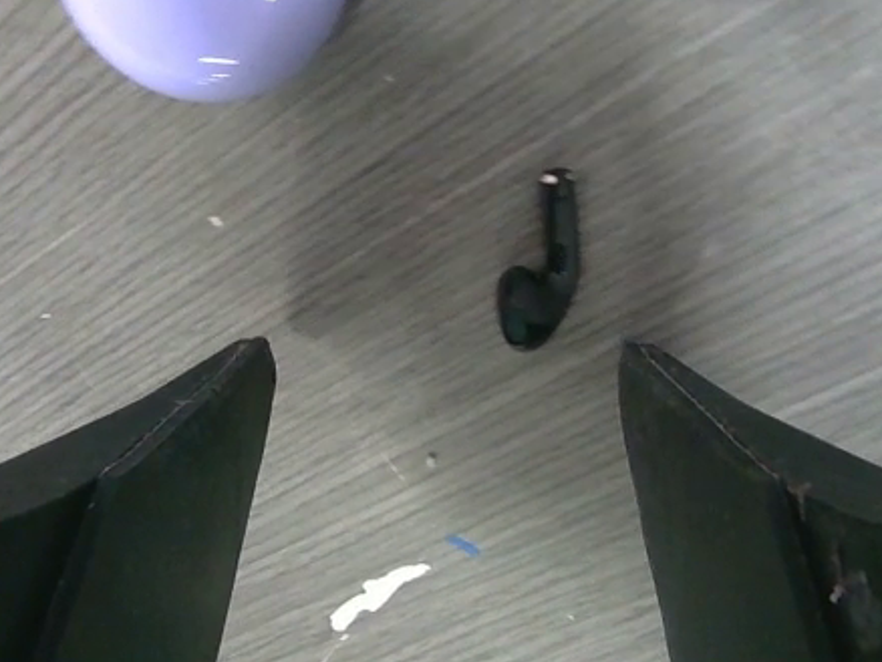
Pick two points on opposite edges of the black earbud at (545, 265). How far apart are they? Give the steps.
True span ≈ 3.1 cm
Edges: (514, 344), (575, 191)
Span in pixels = √((575 − 514)² + (344 − 191)²) = 165 px
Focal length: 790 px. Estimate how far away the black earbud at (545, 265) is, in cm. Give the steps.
Depth = focal length × true span ÷ span in pixels = 790 × 3.1 ÷ 165 = 14.8 cm
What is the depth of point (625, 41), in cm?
13.3
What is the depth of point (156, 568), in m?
0.095
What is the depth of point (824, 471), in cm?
8.4
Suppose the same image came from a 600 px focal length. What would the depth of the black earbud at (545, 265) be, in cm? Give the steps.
Depth = focal length × true span ÷ span in pixels = 600 × 3.1 ÷ 165 = 11.3 cm
